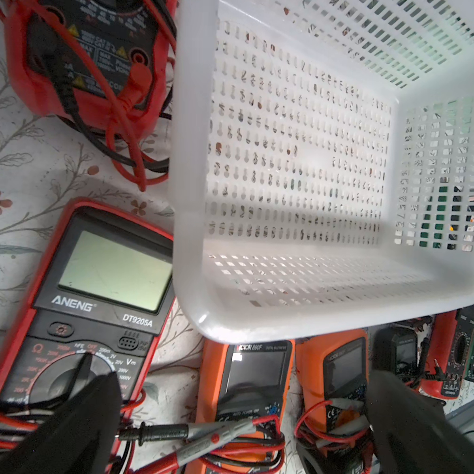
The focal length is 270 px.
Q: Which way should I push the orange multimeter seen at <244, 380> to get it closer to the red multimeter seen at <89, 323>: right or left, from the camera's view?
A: Left.
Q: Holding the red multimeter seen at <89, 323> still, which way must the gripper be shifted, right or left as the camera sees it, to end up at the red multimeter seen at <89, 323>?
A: Left.
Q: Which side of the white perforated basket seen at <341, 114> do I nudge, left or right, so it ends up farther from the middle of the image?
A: Left.
